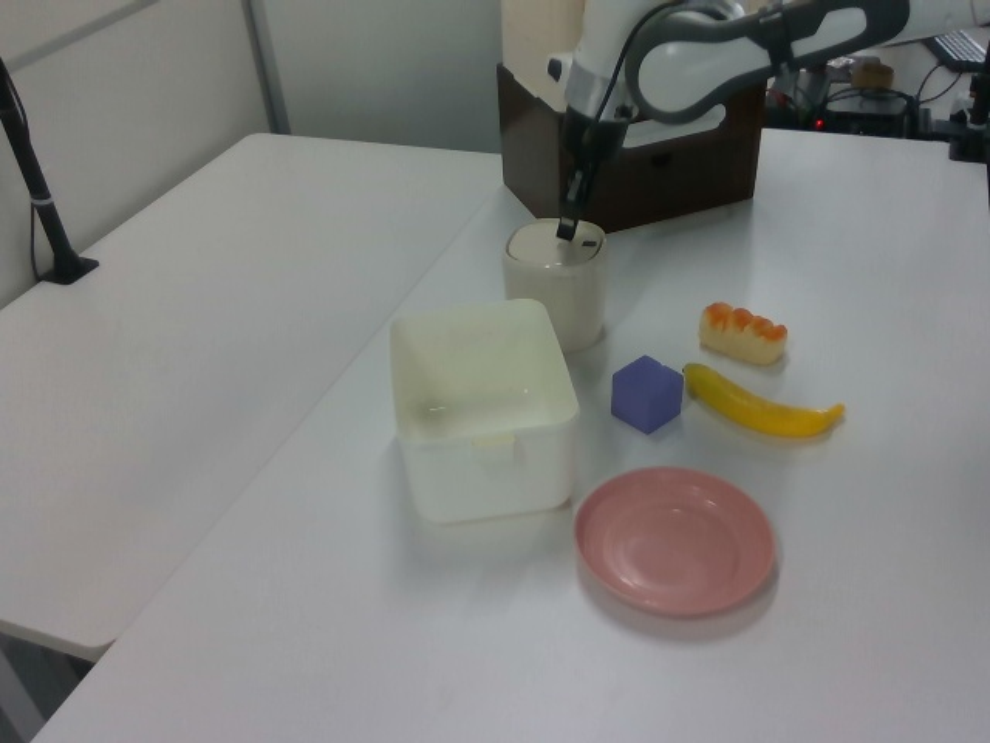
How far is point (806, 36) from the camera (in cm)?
85.8
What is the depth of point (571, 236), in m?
1.19
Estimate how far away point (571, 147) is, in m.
1.09
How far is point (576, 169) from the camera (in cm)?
110.2
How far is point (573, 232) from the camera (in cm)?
118.7
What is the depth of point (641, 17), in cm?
97.6
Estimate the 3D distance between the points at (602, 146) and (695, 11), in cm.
19.0
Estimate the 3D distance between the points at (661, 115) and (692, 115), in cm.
3.0
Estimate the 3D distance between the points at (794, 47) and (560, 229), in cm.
38.9
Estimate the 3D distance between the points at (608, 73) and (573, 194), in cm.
14.5
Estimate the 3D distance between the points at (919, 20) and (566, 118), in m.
0.38
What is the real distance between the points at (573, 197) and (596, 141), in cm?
6.8
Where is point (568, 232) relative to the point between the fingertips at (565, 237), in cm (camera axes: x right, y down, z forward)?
0.2, -0.3, -2.1
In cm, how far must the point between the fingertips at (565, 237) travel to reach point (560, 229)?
2.3
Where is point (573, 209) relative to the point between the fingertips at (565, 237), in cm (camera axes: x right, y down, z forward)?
0.3, -2.1, -8.4
